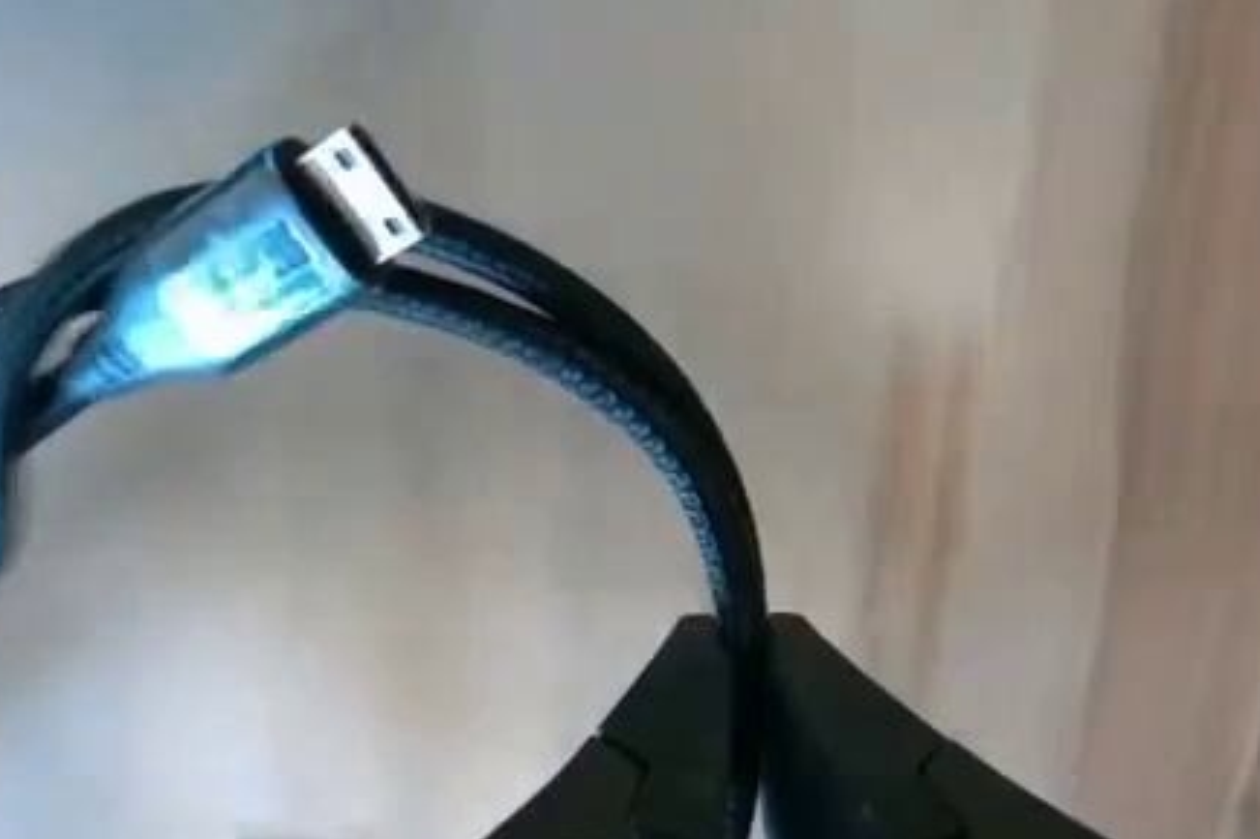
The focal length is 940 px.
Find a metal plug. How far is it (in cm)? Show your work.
Pixel: (358, 190)
Edges: (325, 139), (411, 249)
Span in pixels = sqrt((411 - 325)^2 + (249 - 139)^2) = 140 px
True span: about 1.1 cm
Depth = focal length * true span / span in pixels = 940 * 1.1 / 140 = 7.4 cm
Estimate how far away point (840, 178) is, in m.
0.11
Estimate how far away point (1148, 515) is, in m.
0.12
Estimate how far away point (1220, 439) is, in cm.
12.0
